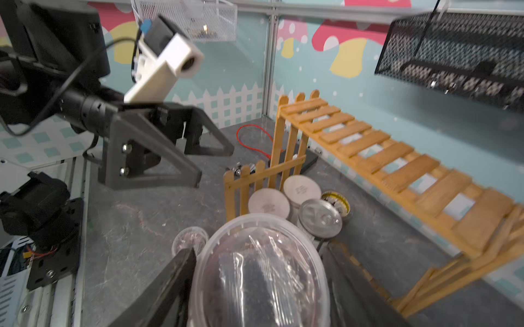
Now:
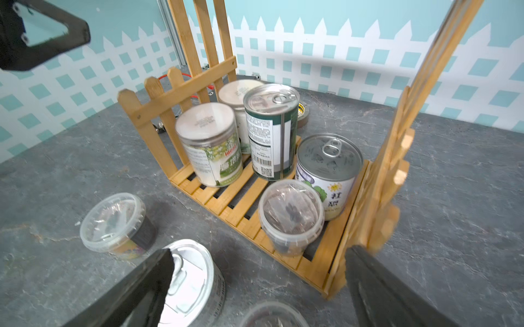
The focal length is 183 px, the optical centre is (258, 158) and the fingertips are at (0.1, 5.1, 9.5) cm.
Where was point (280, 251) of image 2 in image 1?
out of view
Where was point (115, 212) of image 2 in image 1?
[192, 239]
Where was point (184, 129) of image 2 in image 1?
[253, 207]
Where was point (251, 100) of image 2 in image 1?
[305, 209]
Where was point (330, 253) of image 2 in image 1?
out of view
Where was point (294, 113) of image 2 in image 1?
[332, 239]
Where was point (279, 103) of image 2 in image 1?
[324, 224]
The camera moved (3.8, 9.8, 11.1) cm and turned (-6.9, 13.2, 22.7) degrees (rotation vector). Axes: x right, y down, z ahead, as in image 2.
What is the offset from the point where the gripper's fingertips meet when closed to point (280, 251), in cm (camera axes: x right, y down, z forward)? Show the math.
Same point in image 1: out of view, so can't triangulate
Estimated depth ≈ 20.8 cm
Right of the camera ≈ 2.5 cm
Down from the camera ≈ 9.9 cm
Offset = (right, down, depth) - fingertips = (2.5, 9.9, 20.8) - (0.1, 5.1, 9.5) = (2.4, 4.8, 11.3) cm
Between the fingers? no
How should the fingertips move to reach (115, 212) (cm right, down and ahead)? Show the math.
Same point in image 1: (192, 239)
Lens distortion: small
Without the rotation = (192, 239) rotated by (6.9, -13.2, -22.7) degrees = (181, 248)
Parallax in x = 181 - 115 = 66 px
Pixels from centre = 181 - 258 = -77 px
Depth = (focal length · move right - pixels from centre · move ahead) / parallax = (183 · 3.8 - (-77) · 11.1) / 66 = (695.4 - (-854.7)) / 66 = 1550.1 / 66 = 23.5 cm
Right of the camera ≈ -18.3 cm
Down from the camera ≈ 6.5 cm
Offset = (right, down, depth) - fingertips = (-18.3, 6.5, 23.5) - (0.1, 5.1, 9.5) = (-18.4, 1.4, 14.0) cm
Between the fingers? no
